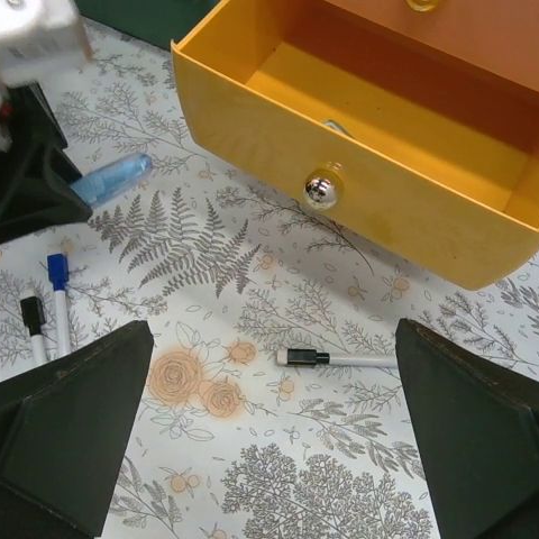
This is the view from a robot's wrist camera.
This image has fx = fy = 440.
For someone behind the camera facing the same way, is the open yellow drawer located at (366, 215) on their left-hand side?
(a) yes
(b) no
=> b
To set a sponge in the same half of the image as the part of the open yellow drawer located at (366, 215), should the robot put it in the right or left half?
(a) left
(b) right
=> b
